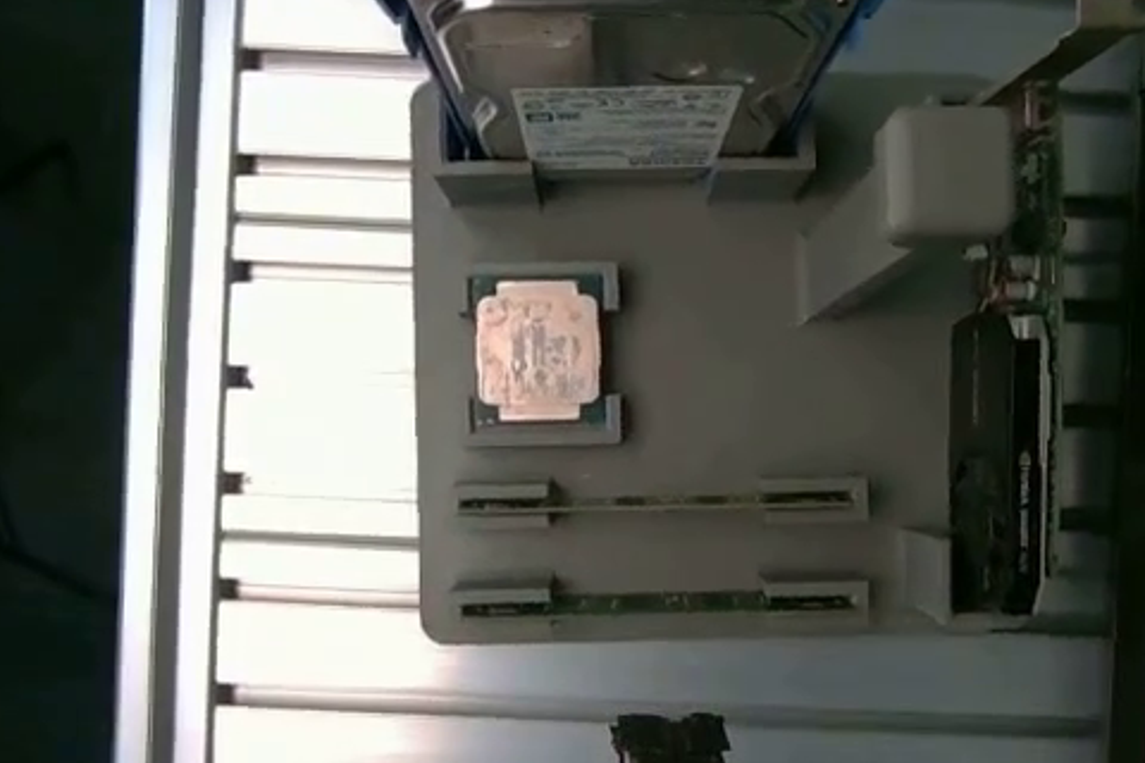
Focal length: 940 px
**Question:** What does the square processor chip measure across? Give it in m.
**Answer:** 0.043

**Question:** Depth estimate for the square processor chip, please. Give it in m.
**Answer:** 0.330

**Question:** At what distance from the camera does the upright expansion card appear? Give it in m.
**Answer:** 0.279

